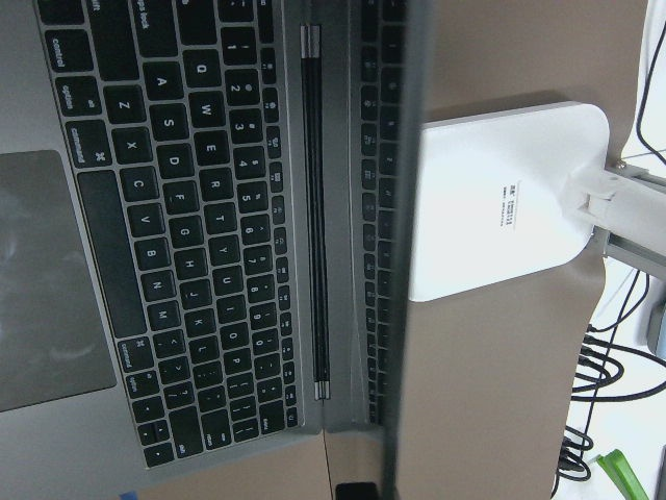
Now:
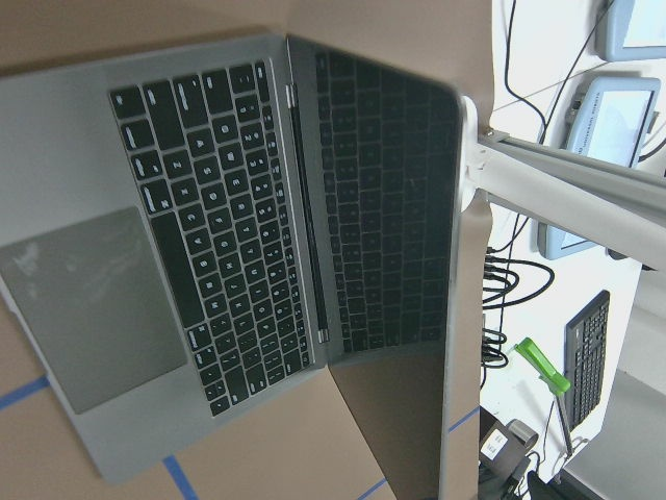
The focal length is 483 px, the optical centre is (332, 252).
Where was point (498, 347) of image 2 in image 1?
[580, 454]
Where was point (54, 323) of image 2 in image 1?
out of view
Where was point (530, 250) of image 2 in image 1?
[636, 341]
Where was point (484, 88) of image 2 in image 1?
[621, 105]
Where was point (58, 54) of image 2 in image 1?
out of view
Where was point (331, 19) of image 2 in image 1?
out of view
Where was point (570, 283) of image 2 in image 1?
out of view
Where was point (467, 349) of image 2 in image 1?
[542, 447]
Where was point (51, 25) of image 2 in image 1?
out of view
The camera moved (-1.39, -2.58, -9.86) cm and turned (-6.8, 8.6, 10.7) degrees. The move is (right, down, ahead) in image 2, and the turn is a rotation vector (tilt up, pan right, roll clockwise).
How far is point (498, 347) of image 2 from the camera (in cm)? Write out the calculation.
Match in image 1: (580, 454)
Lens distortion: small
Corrected for the turn = (580, 454) rotated by (6.8, -8.6, -10.7) degrees = (512, 342)
Parallax in x = 512 - 498 = 14 px
Pixels from centre = 512 - 332 = 180 px
Depth = (focal length · move right - pixels from centre · move ahead) / parallax = (483 · (-1.39) - 180 · (-9.86)) / 14 = (-671.37 - (-1774.8)) / 14 = 1103.43 / 14 = 78.8 cm
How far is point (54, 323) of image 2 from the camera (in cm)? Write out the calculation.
Match in image 1: out of view, so can't triangulate
Depth ≈ 31.6 cm
